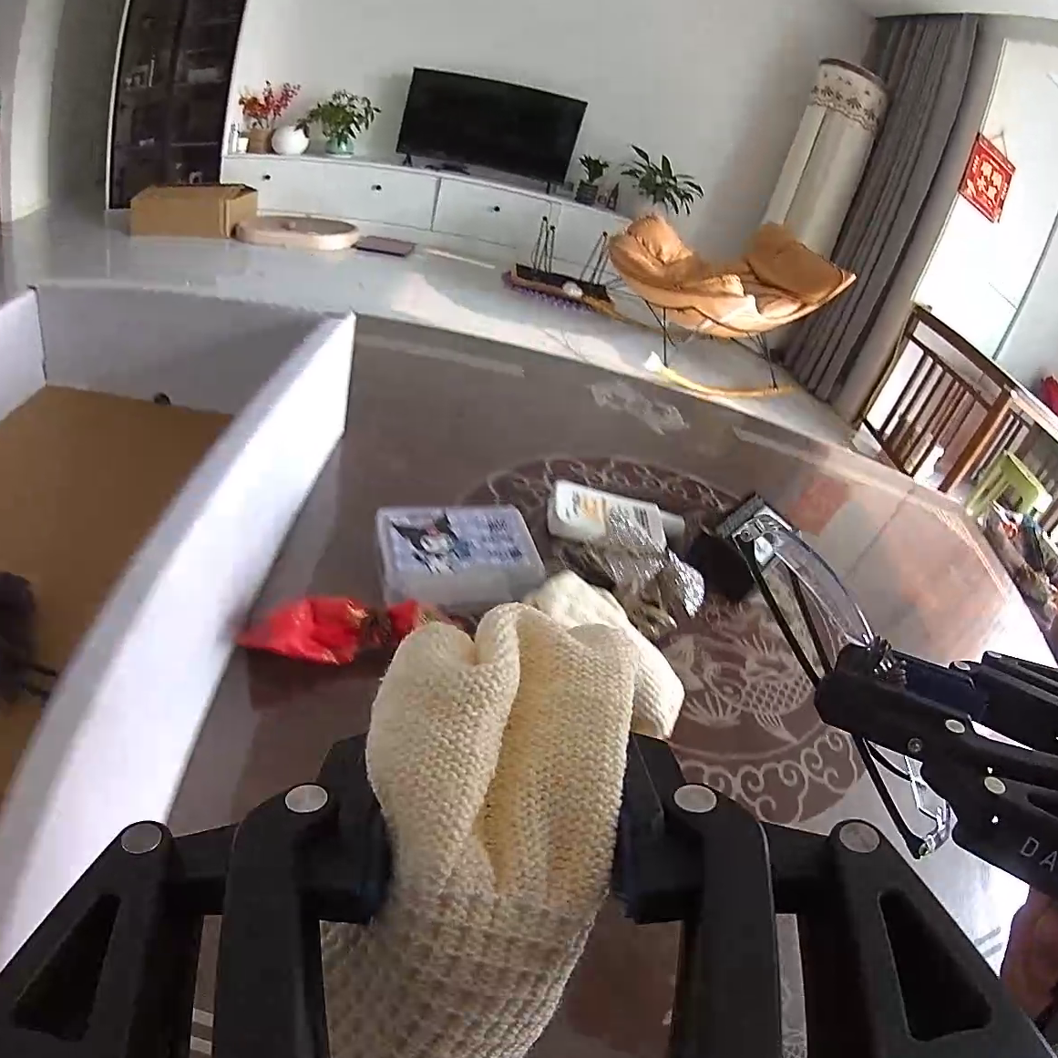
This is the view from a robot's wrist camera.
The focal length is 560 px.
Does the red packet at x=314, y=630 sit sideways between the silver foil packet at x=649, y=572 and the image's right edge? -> no
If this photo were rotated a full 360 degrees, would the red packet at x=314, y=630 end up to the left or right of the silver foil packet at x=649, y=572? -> left
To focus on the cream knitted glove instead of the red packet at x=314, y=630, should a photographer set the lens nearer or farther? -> nearer
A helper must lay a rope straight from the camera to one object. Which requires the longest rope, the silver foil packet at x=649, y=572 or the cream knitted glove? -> the silver foil packet
